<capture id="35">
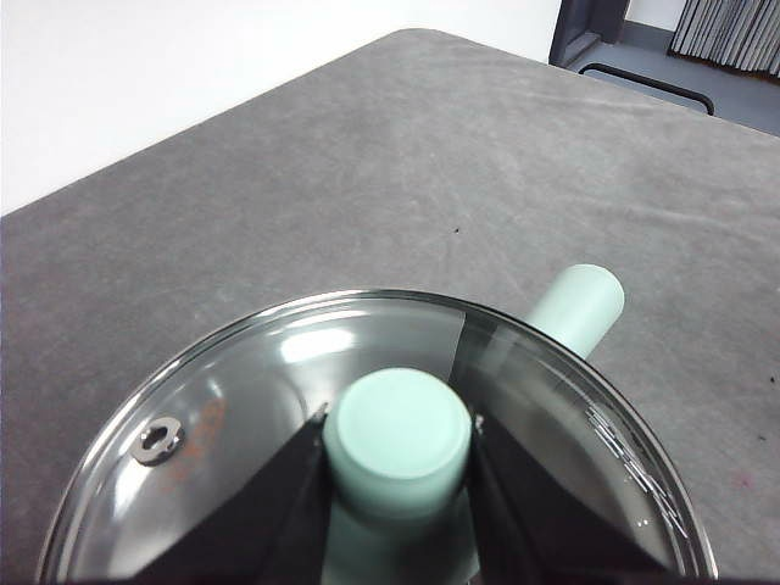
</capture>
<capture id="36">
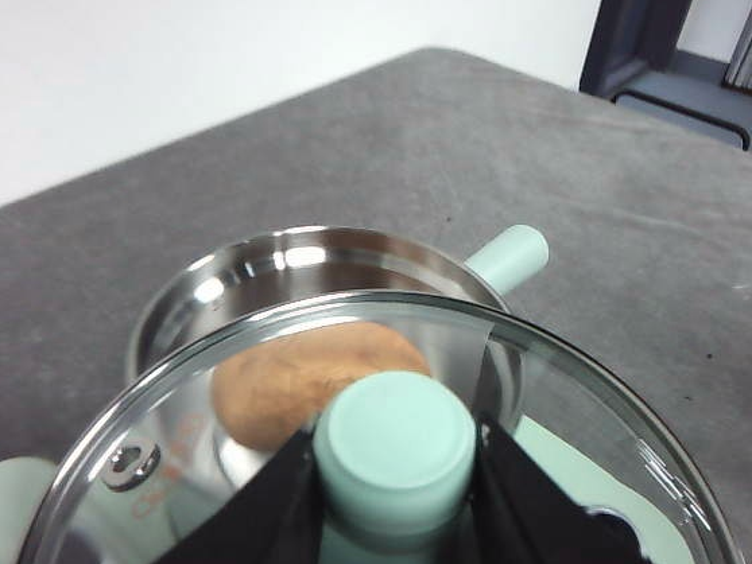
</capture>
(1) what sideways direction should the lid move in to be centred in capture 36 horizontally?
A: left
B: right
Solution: B
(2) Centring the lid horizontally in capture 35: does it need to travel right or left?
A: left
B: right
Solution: B
